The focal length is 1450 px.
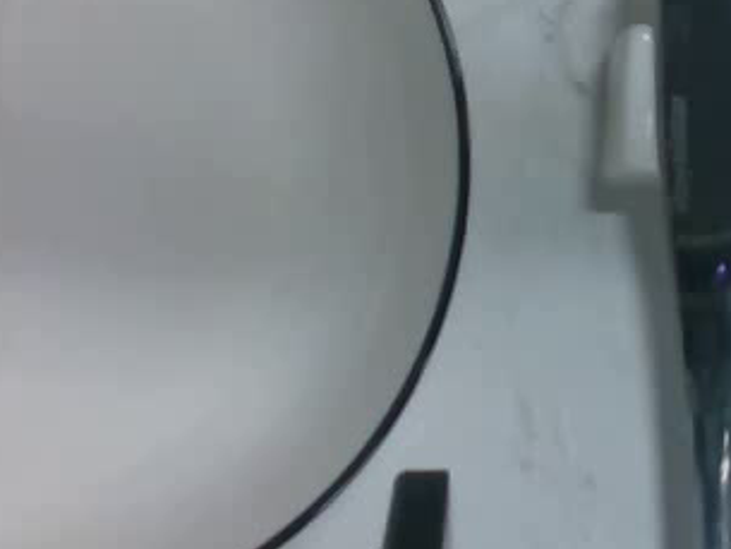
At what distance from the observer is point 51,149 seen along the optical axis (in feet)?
0.985

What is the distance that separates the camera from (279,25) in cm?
29.8

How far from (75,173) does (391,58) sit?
0.067m

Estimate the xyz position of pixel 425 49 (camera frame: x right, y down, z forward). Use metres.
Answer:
(0.012, -0.045, 0.288)

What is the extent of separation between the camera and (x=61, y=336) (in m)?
0.296

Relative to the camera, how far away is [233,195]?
0.297 meters

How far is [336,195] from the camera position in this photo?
0.966 ft

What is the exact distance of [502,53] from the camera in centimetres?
29.8

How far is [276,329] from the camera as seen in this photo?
29.3cm

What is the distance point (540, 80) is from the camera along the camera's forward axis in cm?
29.7

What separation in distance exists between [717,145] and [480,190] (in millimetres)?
50

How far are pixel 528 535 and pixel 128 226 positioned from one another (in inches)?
3.99

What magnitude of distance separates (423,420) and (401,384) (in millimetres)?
17

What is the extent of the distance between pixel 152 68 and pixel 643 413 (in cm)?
12.2

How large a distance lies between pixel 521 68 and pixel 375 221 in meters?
0.044

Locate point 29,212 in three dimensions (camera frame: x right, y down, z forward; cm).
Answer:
(-6.6, -1.3, 29.9)

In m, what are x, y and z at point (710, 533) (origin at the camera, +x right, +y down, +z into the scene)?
(0.068, 0.051, 0.282)

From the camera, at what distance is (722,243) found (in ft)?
0.918
